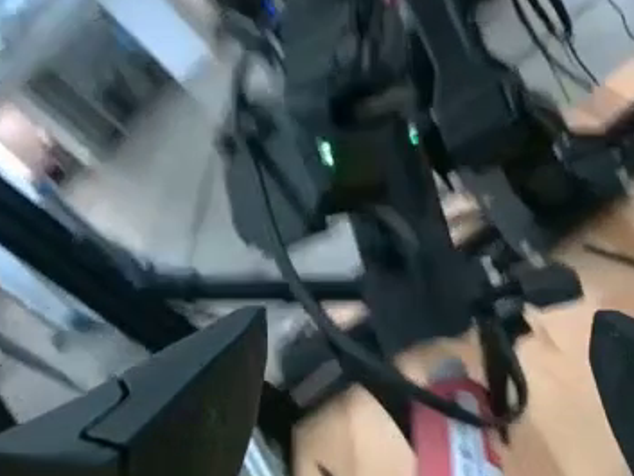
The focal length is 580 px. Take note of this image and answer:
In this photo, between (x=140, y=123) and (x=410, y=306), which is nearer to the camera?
(x=410, y=306)

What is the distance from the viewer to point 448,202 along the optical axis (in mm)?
695

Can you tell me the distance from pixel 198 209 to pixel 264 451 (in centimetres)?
370.2

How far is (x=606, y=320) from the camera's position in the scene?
9.8cm

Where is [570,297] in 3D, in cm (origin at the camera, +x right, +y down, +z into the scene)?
(13.9, 3.3, 30.8)

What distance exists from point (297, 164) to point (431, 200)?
94mm

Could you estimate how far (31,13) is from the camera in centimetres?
483.1

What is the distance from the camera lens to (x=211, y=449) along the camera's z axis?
0.273 ft

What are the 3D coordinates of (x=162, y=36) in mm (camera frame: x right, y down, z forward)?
(-1293, -1706, 5077)

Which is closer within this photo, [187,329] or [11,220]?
[11,220]

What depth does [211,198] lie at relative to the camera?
409.5cm

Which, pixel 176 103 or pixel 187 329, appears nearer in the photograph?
pixel 187 329

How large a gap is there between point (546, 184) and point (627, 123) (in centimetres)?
12.0

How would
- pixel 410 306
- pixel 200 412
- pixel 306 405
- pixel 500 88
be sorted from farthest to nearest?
pixel 306 405
pixel 500 88
pixel 410 306
pixel 200 412

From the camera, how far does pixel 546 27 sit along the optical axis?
1.347 m

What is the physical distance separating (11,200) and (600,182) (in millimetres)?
501

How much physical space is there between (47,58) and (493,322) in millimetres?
5417

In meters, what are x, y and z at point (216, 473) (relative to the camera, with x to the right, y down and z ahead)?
(-0.014, 0.034, 0.085)

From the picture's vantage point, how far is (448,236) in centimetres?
31.6

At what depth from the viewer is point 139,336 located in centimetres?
54.9

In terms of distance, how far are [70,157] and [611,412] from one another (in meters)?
5.691

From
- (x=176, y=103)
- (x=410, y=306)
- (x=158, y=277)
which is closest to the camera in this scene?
(x=410, y=306)

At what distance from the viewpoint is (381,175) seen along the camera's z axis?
12.27 inches
